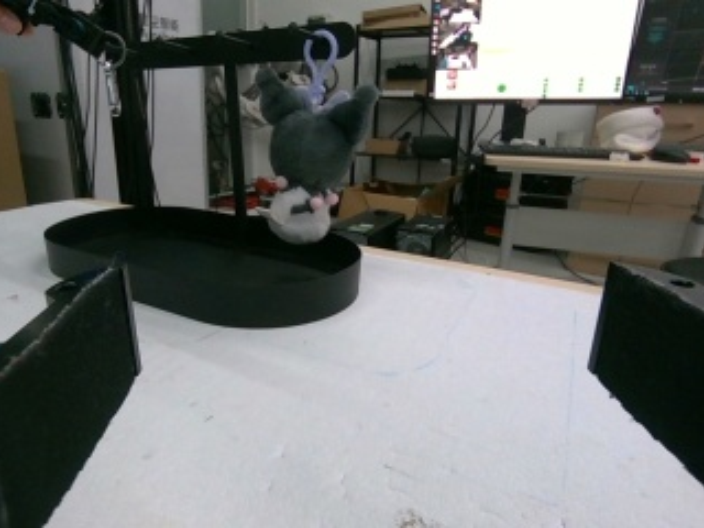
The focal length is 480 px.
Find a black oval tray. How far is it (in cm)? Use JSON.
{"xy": [181, 247], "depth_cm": 47.4}
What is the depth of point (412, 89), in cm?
293.2
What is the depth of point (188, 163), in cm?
256.6
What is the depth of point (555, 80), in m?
1.509
